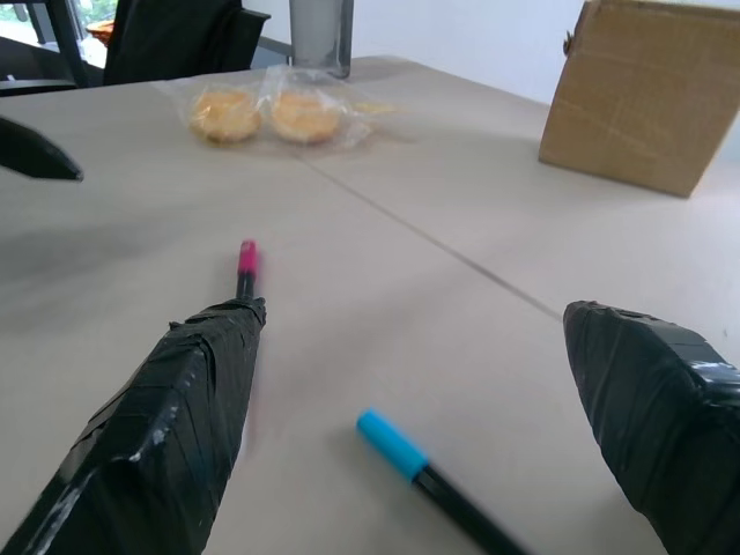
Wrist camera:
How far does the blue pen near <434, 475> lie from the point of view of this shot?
Maybe 7 in.
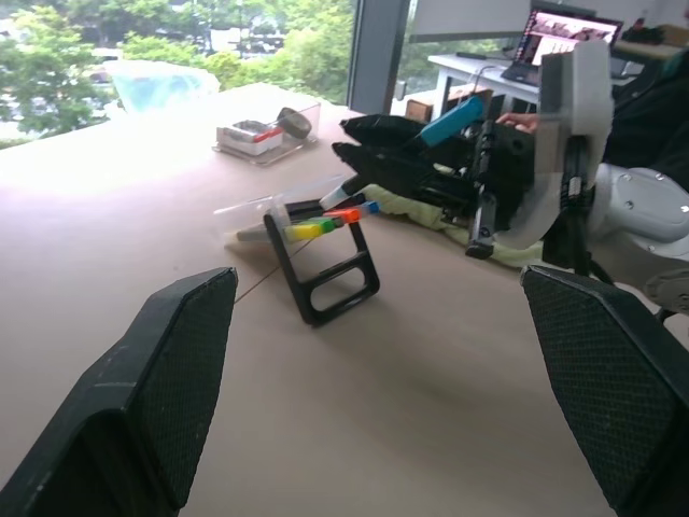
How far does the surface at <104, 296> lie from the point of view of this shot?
Maybe 13 in.
